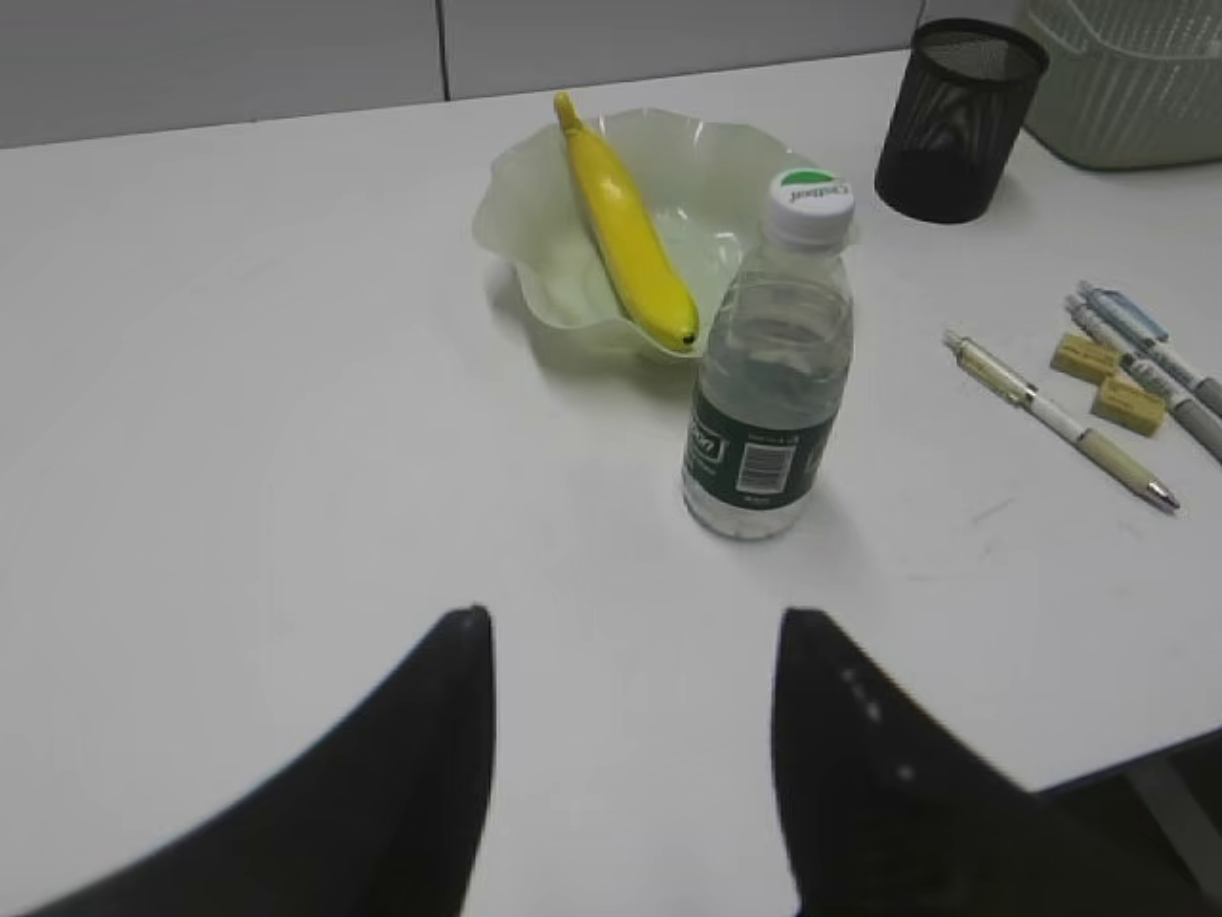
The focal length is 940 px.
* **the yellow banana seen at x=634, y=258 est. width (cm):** 3.0
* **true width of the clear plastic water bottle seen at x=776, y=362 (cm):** 5.6
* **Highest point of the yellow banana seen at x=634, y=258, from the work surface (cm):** 5.4
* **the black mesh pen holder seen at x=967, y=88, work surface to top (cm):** 9.6
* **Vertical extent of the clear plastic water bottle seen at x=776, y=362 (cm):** 16.4
